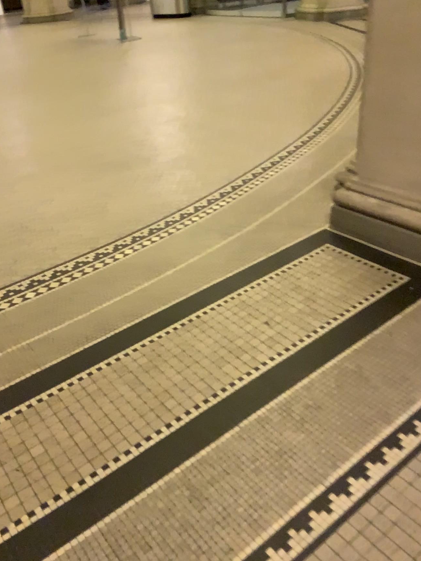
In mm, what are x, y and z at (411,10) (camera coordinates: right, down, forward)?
(812, -1096, 2078)

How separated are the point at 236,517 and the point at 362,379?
2.26 ft

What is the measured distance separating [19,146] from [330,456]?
4023 millimetres

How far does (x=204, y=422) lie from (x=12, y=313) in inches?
44.3

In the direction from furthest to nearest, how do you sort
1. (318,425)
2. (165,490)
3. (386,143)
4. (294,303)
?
1. (386,143)
2. (294,303)
3. (318,425)
4. (165,490)

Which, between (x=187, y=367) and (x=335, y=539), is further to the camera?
(x=187, y=367)

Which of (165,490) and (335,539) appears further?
(165,490)

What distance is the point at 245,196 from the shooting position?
3.23 metres

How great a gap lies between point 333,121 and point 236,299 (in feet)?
9.15

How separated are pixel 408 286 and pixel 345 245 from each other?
47 centimetres

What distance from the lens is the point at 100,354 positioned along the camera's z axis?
2.03 m

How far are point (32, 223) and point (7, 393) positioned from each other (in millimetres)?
1535

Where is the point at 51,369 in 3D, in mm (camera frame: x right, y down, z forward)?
(-615, 344, 1968)

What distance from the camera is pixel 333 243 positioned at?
2.67 meters

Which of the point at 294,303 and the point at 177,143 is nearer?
the point at 294,303

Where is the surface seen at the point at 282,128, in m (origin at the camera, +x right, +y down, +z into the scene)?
(0.61, -1.30, 4.38)

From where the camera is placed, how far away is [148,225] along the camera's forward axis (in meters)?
2.98

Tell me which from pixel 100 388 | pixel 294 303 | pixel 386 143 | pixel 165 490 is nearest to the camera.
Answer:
pixel 165 490

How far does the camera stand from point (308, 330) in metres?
2.06

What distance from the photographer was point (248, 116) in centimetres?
477

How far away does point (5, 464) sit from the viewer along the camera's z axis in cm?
161

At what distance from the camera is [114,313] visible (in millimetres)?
2262

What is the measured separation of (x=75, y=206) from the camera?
3.32 metres
